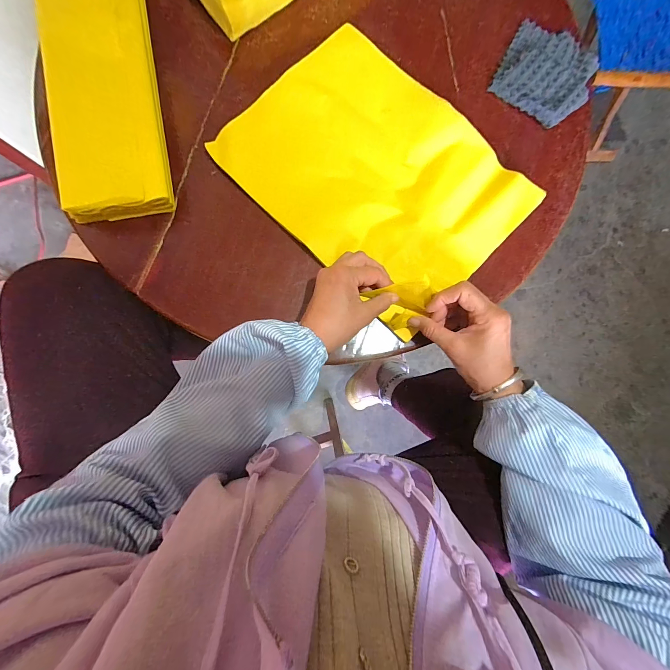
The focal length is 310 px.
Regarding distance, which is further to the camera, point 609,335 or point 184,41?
point 609,335

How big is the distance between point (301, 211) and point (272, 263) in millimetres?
76

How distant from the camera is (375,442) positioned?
89.4 cm

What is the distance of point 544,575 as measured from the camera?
0.995 feet

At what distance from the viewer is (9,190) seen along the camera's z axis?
85.8 centimetres

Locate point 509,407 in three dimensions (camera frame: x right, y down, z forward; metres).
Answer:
(0.182, 0.076, 0.323)

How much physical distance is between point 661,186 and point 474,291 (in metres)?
1.253

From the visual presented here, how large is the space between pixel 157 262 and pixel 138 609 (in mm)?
359

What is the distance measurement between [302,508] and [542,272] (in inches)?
41.53

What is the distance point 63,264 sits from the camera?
0.363 m

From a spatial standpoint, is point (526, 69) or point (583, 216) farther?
point (583, 216)

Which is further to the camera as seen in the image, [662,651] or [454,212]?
[454,212]

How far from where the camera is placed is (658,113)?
0.987 m

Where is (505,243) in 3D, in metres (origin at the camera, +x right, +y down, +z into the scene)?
(0.236, -0.126, 0.428)

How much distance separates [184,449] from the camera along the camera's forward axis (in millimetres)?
251

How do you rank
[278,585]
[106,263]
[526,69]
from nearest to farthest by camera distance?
1. [278,585]
2. [106,263]
3. [526,69]

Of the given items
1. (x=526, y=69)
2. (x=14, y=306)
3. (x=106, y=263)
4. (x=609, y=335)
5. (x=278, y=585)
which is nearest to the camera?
(x=278, y=585)

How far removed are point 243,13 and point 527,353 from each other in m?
1.008

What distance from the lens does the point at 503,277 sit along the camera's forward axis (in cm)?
42.3

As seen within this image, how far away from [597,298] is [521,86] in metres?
0.806

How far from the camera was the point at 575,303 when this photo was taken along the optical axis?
0.966m

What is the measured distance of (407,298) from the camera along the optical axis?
37.7cm

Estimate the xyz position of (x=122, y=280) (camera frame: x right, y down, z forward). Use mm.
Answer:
(-265, -69, 387)
